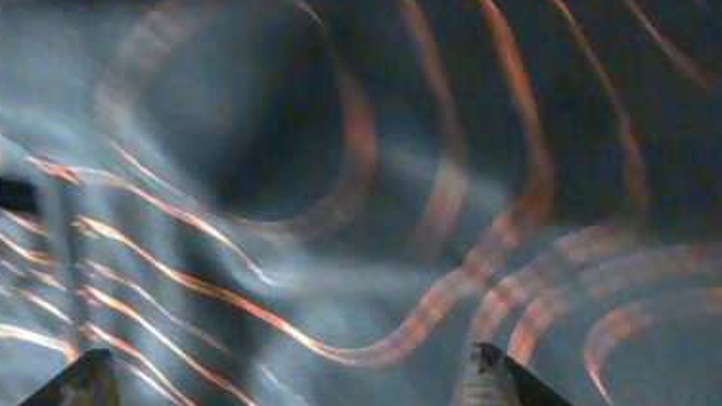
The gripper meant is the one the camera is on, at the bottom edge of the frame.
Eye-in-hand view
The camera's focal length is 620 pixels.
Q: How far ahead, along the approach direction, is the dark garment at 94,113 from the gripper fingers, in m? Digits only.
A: 0.054
